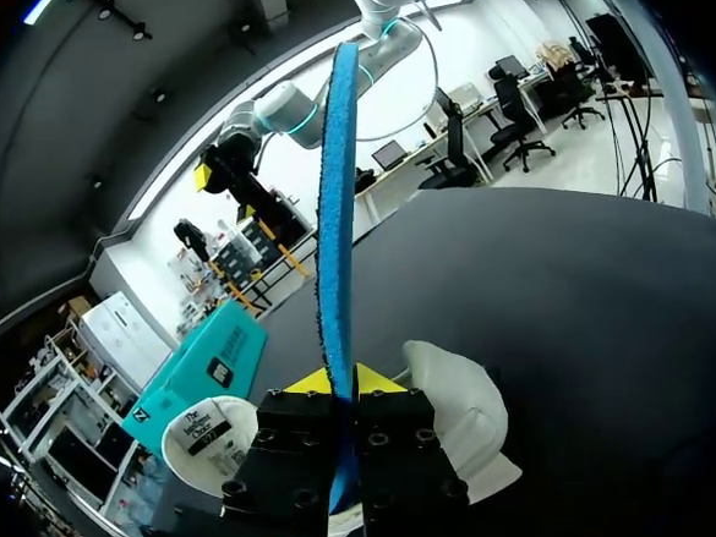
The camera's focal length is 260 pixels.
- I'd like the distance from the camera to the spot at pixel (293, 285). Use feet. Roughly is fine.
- about 11 ft
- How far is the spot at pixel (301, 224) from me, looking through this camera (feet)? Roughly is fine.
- about 9 ft
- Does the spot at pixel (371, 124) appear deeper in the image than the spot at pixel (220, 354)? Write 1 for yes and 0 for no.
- 1
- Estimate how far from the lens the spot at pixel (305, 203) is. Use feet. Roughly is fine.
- about 10 ft
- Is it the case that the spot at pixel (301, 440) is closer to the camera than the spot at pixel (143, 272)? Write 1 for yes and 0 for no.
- 1
